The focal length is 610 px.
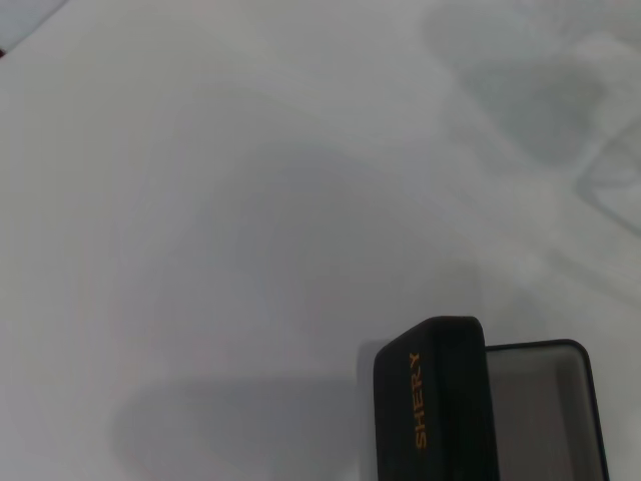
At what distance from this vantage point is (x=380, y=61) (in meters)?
0.517

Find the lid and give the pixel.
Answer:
(431,402)

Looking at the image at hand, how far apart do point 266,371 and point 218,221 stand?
0.120 meters

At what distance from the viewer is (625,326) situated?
1.488 feet

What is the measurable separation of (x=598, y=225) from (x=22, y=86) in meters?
0.478

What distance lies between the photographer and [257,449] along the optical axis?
16.64 inches

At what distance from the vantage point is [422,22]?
1.732ft

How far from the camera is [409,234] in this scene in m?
0.471

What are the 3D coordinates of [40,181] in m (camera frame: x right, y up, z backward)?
(-0.215, 0.048, -0.485)

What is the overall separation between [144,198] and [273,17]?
0.195m

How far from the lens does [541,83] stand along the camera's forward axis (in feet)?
1.677

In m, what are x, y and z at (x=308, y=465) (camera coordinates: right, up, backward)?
(-0.003, -0.153, -0.421)

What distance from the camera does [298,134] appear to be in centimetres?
49.6

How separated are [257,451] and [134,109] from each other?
0.943ft

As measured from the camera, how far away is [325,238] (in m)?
0.468
